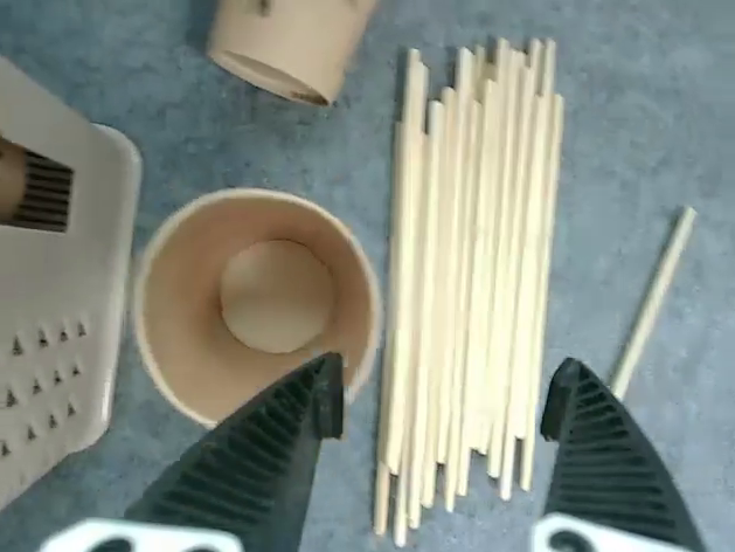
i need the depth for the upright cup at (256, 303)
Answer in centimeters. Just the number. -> 24.9
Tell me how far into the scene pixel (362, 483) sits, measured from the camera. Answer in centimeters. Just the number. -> 25.2
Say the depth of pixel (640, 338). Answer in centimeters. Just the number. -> 26.0
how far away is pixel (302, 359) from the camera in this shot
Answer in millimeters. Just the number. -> 243
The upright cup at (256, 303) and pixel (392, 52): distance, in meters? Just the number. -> 0.137
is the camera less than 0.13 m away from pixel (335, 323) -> No.
